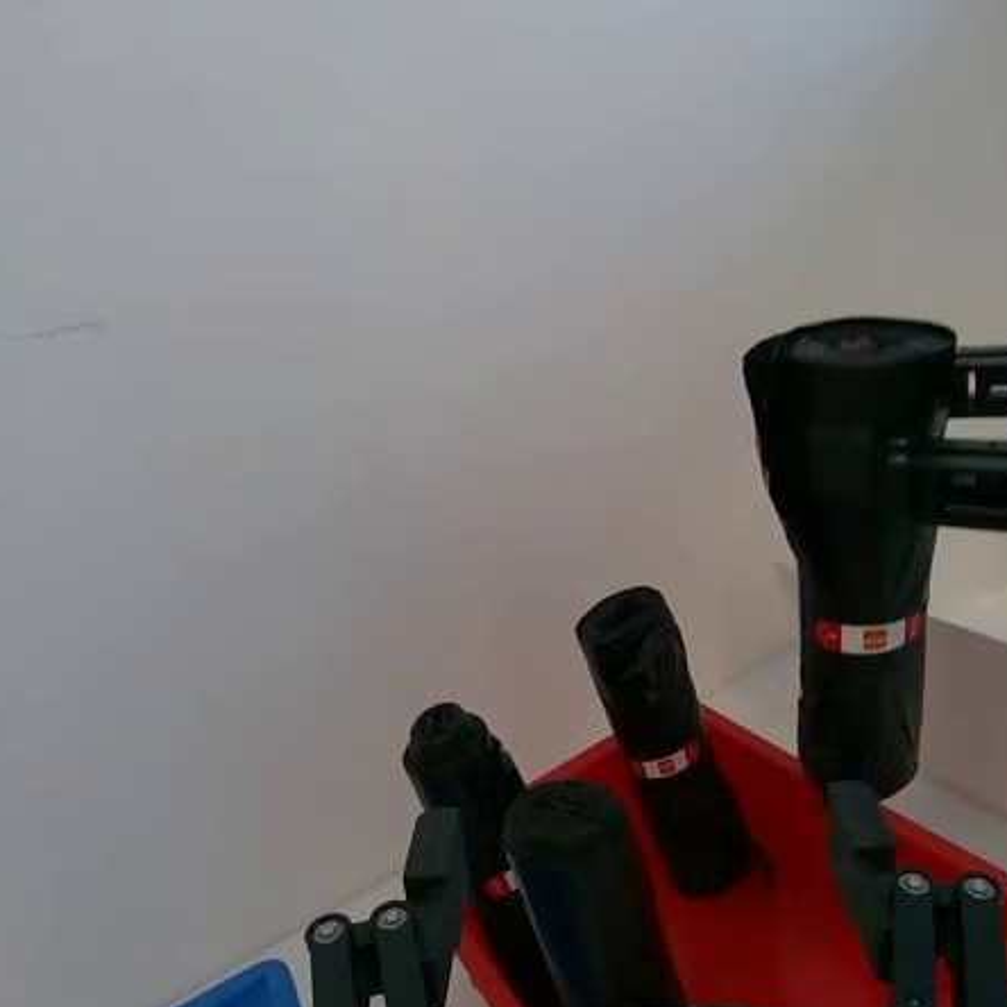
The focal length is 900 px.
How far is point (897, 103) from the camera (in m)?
0.617
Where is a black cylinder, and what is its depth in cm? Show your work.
Position in the image: (577, 862)
Endpoints: (533, 921), (649, 881)
Size in the image = sqrt((649 - 533)**2 + (921 - 881)**2) = 123 px
Physical size ~ 3.8 cm
Distance from the camera = focal length * physical size / size in the image = 900 * 3.8 / 123 = 27.8 cm
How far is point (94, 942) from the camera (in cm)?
45.8
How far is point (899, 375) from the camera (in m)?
0.231
